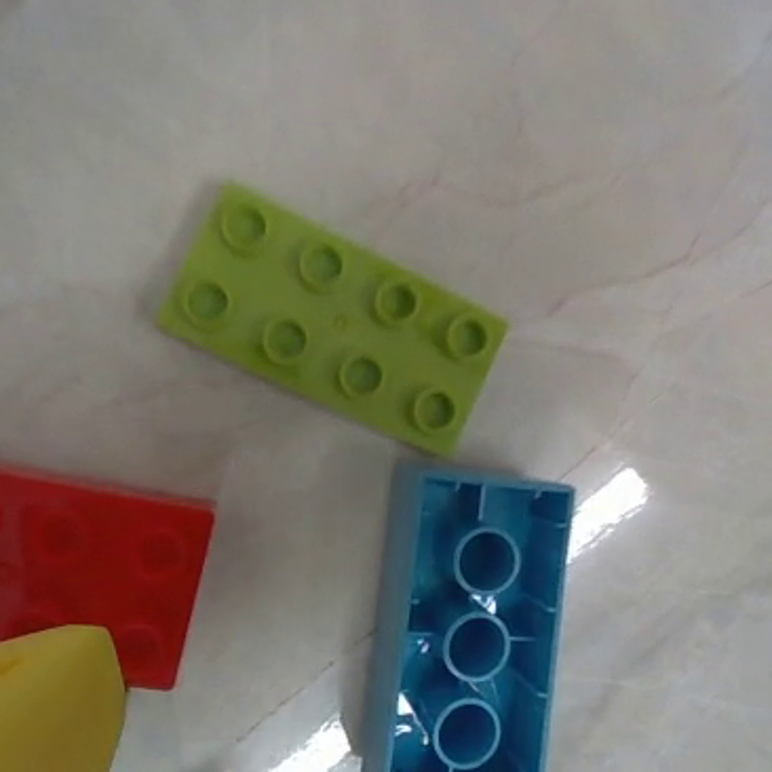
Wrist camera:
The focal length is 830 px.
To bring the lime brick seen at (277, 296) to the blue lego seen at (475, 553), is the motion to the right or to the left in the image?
right
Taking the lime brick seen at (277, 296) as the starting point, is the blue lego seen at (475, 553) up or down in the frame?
down
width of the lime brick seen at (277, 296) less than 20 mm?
no
